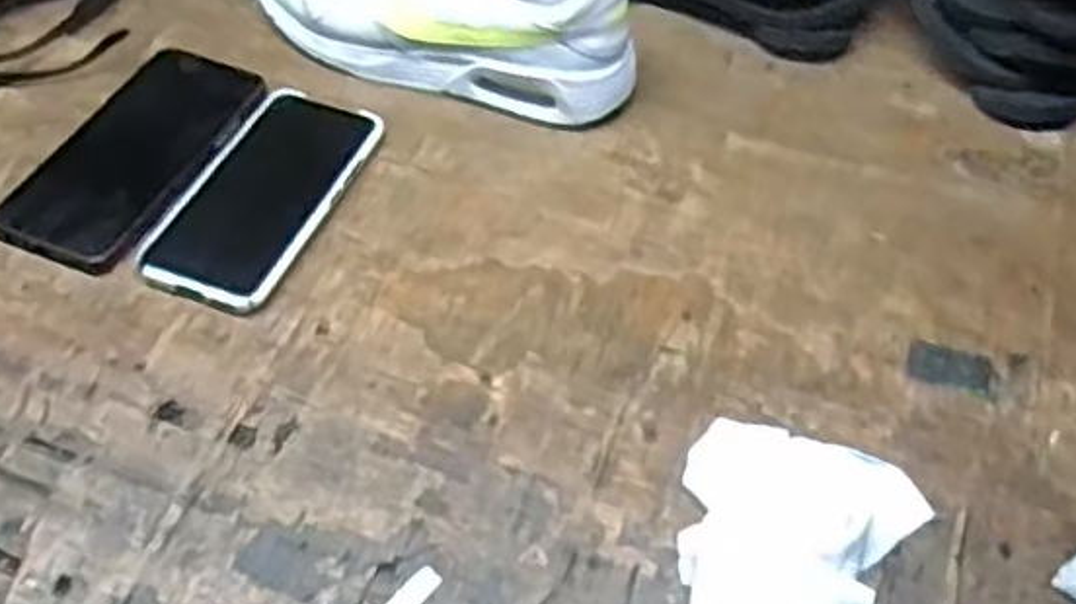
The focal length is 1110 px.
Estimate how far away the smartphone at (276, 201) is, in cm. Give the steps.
Opposite edges: (328, 104), (188, 297)
Actual span across the view ≈ 13.8 cm
Span in pixels = √((328 - 188)² + (297 - 104)²) = 238 px
Depth = focal length × actual span / span in pixels = 1110 × 13.8 / 238 = 64.4 cm
